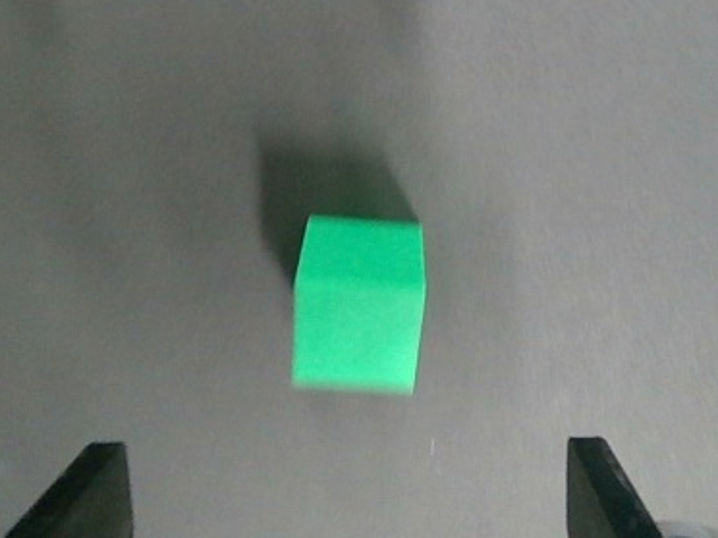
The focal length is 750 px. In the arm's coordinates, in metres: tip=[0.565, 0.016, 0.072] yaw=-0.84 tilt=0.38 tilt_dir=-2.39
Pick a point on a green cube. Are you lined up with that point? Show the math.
Green cube: pixel (359, 286)
Spot straight below the gripper: (357, 356)
Offset right in the picture: about 0.002 m
Offset up in the picture: about 0.023 m
Picture right, in the arm's axes = (cos(yaw), sin(yaw)) = (cos(-0.84), sin(-0.84)) = (0.667, -0.745)
Picture up, in the arm's axes = (-sin(yaw), cos(yaw)) = (0.745, 0.667)
Move = offset right * picture right + offset up * picture up = 0.002 * (0.667, -0.745) + 0.023 * (0.745, 0.667) = (0.018, 0.014) m
Target = tip + move = (0.565, 0.016) + (0.018, 0.014) = (0.583, 0.030) m
Distance to move = sqrt(0.018^2 + 0.014^2) = 0.023 m
Lined up (within 0.02 m)? 0.023 >= 0.02, so no
